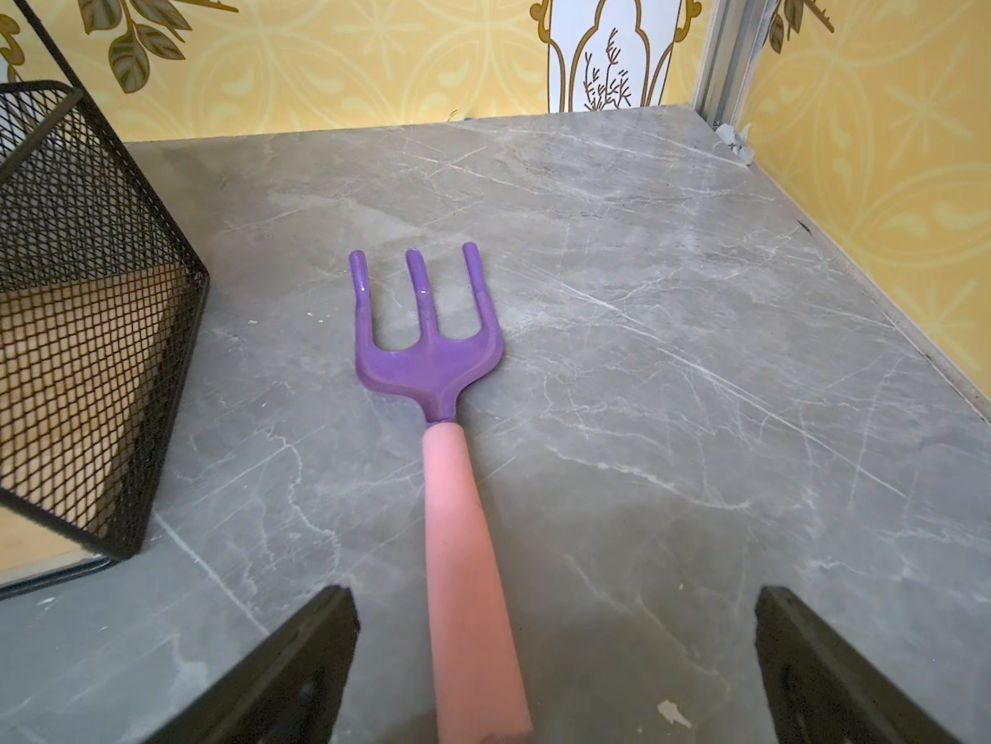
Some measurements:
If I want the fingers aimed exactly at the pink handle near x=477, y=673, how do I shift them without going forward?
Move 21 millimeters to the left and 43 millimeters down.

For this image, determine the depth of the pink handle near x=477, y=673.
Depth: 124 millimeters.

